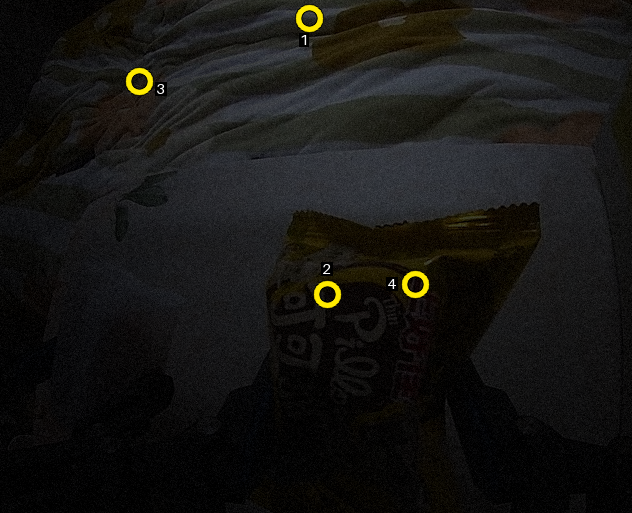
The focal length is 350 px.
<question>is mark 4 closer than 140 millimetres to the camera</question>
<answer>Yep</answer>
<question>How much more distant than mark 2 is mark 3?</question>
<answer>About 643 millimetres</answer>
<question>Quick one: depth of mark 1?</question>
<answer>About 565 millimetres</answer>
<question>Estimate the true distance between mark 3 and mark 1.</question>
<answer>About 459 millimetres</answer>
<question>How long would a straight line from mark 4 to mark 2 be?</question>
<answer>About 20 millimetres</answer>
